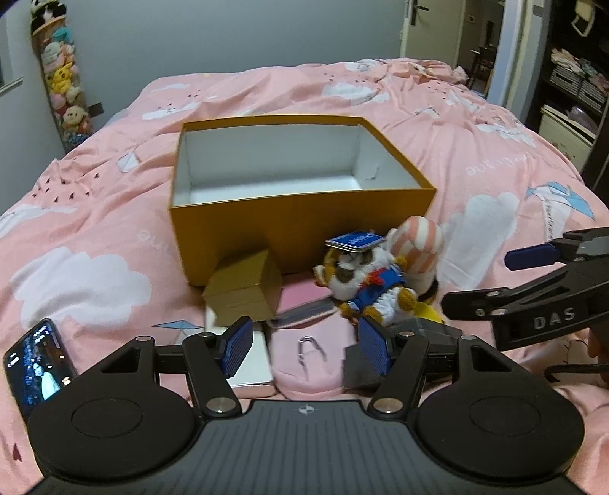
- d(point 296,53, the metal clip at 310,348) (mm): 2068
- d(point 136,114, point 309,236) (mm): 769
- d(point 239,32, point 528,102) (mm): 2138
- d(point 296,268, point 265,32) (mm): 1941
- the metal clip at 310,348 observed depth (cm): 24.2
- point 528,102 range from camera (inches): 55.5
